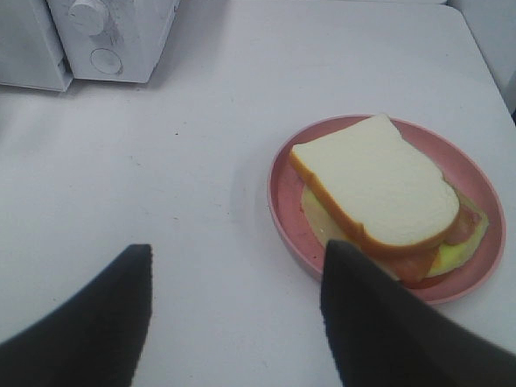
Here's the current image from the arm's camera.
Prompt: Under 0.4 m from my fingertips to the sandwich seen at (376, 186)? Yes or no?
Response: Yes

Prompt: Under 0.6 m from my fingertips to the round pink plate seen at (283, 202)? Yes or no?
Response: Yes

